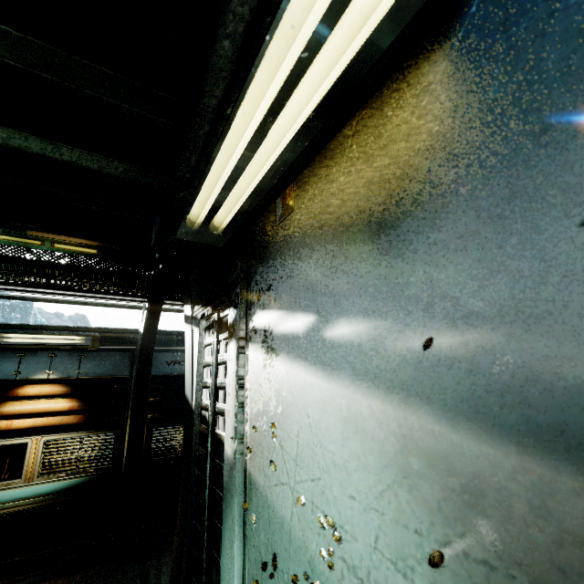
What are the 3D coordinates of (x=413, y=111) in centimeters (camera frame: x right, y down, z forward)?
(27, -39, 64)

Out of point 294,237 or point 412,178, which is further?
point 294,237

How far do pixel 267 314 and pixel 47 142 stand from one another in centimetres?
92

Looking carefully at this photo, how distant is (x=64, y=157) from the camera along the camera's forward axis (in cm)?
100

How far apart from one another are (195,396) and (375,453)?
147 centimetres

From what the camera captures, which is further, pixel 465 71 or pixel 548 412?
pixel 465 71

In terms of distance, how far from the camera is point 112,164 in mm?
1043

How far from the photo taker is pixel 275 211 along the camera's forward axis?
1.20m

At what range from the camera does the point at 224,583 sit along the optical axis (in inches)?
44.6

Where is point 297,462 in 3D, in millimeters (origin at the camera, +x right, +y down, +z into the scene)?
(15, 501, 860)

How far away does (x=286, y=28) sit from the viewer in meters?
0.63

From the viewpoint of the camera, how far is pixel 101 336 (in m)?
6.85

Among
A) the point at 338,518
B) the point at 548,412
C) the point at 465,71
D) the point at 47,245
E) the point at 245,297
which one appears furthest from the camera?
the point at 47,245

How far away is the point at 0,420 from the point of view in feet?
19.7

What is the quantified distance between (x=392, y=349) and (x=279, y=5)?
785 millimetres

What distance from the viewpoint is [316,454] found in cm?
79

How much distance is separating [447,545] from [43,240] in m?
6.25

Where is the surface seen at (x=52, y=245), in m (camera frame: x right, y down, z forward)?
(-4.00, -0.79, 4.88)

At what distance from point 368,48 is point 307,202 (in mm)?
417

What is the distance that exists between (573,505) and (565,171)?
0.43 metres

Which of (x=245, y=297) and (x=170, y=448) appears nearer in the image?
(x=245, y=297)

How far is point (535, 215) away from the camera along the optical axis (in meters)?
0.42

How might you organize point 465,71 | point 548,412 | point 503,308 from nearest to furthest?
point 548,412 < point 503,308 < point 465,71
